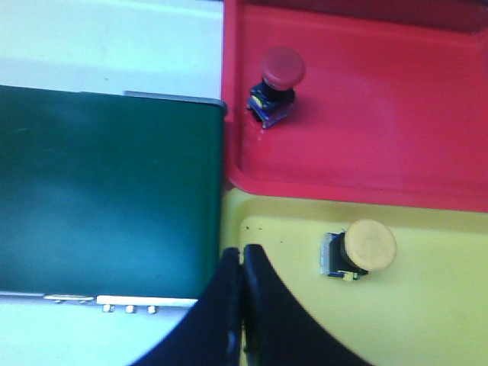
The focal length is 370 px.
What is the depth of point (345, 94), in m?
0.406
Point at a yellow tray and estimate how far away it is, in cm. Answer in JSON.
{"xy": [417, 312], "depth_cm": 33.3}
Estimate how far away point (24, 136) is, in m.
0.272
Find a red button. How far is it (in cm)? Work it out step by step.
Pixel: (282, 66)
Edge pixels: (283, 46), (283, 90)
Apparent size = 90 − 46 = 44 px
True size ≈ 3.8 cm
Distance from the camera = focal length × true size ÷ apparent size = 370 × 3.8 ÷ 44 = 32.0 cm
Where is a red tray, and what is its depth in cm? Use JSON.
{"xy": [386, 126], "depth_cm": 39.7}
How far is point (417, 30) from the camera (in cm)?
44.8
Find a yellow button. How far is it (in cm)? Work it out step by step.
Pixel: (370, 243)
Edge pixels: (370, 219), (370, 271)
Apparent size = 271 − 219 = 52 px
True size ≈ 3.6 cm
Distance from the camera = focal length × true size ÷ apparent size = 370 × 3.6 ÷ 52 = 25.6 cm
